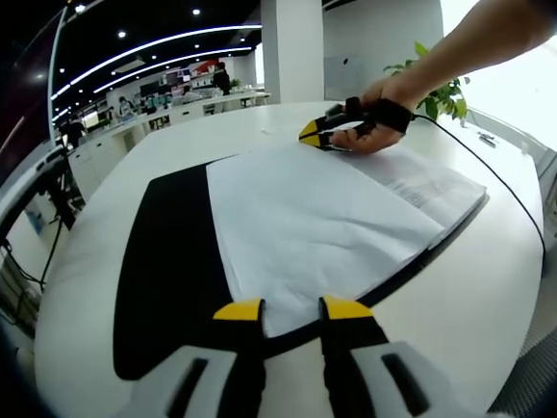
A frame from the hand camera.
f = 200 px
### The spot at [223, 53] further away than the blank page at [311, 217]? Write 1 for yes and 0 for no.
1

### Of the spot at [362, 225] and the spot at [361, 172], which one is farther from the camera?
The spot at [361, 172]

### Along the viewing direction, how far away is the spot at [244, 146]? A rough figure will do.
Around 0.39 m

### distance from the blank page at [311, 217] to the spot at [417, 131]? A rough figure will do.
Around 0.57 m

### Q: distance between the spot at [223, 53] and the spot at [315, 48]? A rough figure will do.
Around 4.71 m

